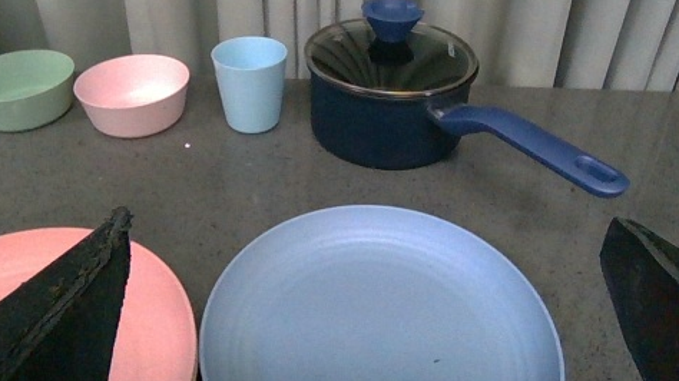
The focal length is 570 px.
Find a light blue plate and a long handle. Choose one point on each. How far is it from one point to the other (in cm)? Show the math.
Light blue plate: at (366, 322), depth ≈ 38.7 cm
Long handle: at (602, 179), depth ≈ 37.4 cm
Difference in the image plane ≈ 18.4 cm
Depth difference = 38.7 − 37.4 = 1.3 cm
Distance = √(difference in the image plane² + depth difference²) = √(18.4² + 1.3²) = 18.4 cm
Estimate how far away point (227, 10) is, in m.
0.656
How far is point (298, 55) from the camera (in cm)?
69.1
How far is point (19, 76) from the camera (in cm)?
65.2
